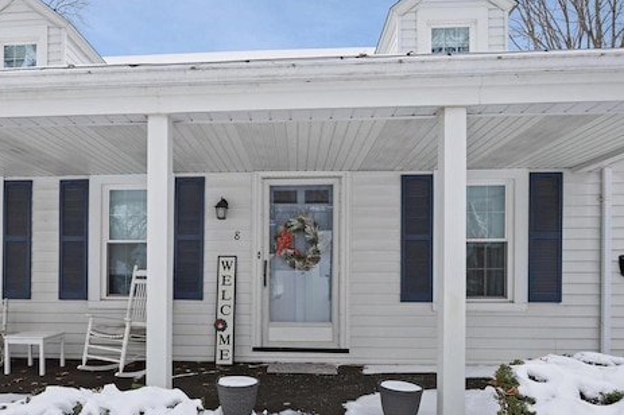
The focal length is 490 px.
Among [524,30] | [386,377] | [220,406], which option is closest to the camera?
[220,406]

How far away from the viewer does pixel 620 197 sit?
5.69 m

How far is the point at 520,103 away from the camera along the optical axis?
10.3 ft

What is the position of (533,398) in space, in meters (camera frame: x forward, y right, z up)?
(2.68, 1.13, -0.99)

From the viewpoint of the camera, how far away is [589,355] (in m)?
3.25

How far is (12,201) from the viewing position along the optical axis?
561 cm

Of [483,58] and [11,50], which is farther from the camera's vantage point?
[11,50]

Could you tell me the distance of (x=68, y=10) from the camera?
9.72 m

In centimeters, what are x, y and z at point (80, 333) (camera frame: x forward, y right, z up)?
(560, -272, -147)

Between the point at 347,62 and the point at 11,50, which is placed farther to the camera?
the point at 11,50

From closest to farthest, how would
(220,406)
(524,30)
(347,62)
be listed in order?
(347,62) < (220,406) < (524,30)

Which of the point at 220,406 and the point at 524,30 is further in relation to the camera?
the point at 524,30

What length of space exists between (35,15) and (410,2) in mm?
4459

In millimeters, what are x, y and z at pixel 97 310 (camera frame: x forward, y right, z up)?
(5616, -2514, -1207)

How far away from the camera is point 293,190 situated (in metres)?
5.76

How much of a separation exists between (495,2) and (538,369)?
442 cm

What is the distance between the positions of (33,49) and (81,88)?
11.4 feet

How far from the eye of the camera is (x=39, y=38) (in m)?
5.67

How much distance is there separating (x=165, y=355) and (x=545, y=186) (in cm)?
446

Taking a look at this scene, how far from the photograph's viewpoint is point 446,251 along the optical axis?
3289 millimetres

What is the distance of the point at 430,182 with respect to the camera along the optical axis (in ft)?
18.7

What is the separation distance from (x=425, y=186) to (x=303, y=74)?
302 centimetres

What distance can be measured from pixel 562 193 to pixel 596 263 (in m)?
0.85
